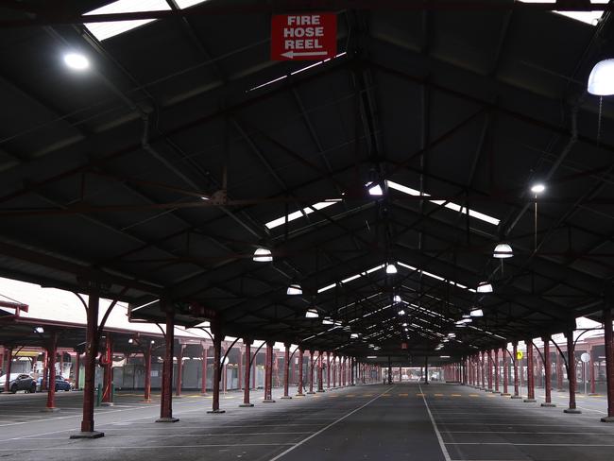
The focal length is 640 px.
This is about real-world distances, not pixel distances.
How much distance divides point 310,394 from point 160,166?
50.2 meters

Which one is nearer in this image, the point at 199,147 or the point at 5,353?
the point at 199,147

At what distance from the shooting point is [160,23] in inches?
480

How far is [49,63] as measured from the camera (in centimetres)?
1207

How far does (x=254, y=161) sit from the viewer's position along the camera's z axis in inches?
749

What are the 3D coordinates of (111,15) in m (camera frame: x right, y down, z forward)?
(-2.30, -2.53, 7.54)

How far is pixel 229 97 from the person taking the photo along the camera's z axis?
15.6m

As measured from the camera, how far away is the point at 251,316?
1631 inches

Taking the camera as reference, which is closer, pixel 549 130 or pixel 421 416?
pixel 549 130

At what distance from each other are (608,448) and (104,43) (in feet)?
59.6

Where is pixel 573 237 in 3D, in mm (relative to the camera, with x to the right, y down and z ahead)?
(9594, 255, 22984)

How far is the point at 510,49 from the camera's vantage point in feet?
43.8

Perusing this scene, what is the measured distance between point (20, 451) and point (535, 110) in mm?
17208

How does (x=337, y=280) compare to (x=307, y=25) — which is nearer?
(x=307, y=25)

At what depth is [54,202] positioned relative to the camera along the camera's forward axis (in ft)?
57.0

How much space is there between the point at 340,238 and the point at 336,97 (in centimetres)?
1319

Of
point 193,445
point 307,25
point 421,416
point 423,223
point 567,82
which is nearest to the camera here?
point 307,25

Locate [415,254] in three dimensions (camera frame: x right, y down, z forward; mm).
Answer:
(5049, 1124, 29844)

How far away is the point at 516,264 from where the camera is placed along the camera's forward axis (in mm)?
28469

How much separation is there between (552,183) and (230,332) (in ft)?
88.5

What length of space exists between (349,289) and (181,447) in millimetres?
20622

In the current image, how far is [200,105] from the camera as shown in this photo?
15.4m

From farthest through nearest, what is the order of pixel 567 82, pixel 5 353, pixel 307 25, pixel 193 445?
pixel 5 353, pixel 193 445, pixel 567 82, pixel 307 25
